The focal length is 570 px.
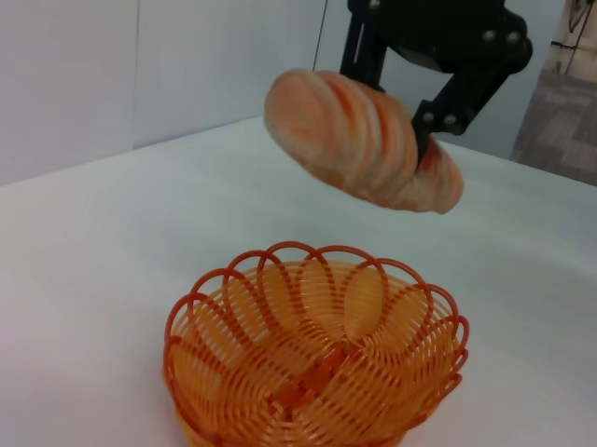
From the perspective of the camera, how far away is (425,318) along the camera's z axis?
1.057 feet

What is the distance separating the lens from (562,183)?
70.0 cm

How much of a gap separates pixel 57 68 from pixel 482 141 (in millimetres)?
684

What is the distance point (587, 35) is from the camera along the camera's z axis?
4654 mm

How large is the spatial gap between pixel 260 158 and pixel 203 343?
14.09 inches

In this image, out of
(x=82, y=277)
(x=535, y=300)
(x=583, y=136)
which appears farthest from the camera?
(x=583, y=136)

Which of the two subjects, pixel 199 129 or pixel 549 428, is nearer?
pixel 549 428

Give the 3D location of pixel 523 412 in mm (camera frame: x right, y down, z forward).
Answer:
(124, 100, 307)

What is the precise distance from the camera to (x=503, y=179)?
67.9cm

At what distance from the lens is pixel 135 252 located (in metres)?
0.39

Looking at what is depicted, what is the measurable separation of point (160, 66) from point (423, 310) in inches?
14.48

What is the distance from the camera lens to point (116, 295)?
342 millimetres

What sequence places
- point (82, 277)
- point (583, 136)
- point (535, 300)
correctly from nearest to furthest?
point (82, 277) → point (535, 300) → point (583, 136)

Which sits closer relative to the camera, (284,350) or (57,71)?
(284,350)

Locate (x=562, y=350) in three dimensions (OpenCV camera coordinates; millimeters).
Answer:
(173, 80, 368)

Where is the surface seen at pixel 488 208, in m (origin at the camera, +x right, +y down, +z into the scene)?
(0.200, -0.019, 0.582)

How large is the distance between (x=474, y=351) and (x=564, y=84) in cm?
534.5

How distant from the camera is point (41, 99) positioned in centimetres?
45.2

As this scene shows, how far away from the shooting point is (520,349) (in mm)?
360

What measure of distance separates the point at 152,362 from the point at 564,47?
532.3cm

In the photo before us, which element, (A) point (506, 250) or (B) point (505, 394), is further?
(A) point (506, 250)

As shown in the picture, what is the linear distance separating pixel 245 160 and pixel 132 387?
351 millimetres

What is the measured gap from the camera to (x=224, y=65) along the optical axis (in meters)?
0.65
